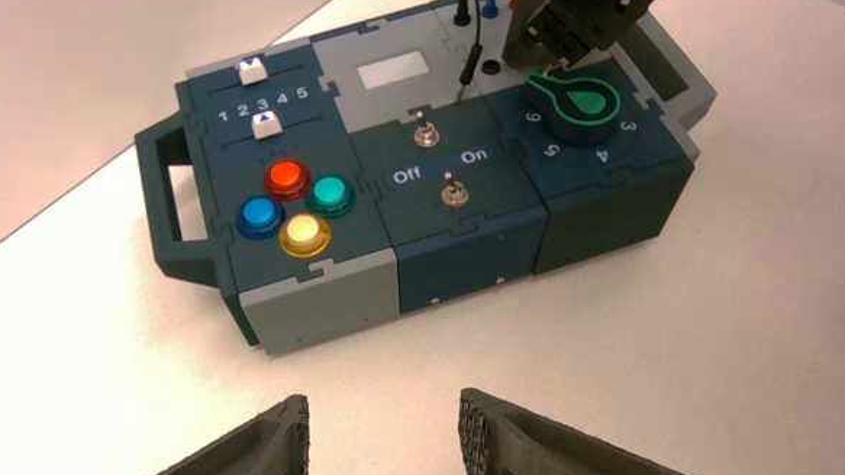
- How wide must the gripper open to fit around the knob at 577,103?
1: 7.4 centimetres
2: 15.8 centimetres
3: 10.8 centimetres
4: 5.0 centimetres
- 4
- What depth would a depth sensor at the camera report for the knob at 577,103?
1: 39.9 centimetres
2: 25.2 centimetres
- 1
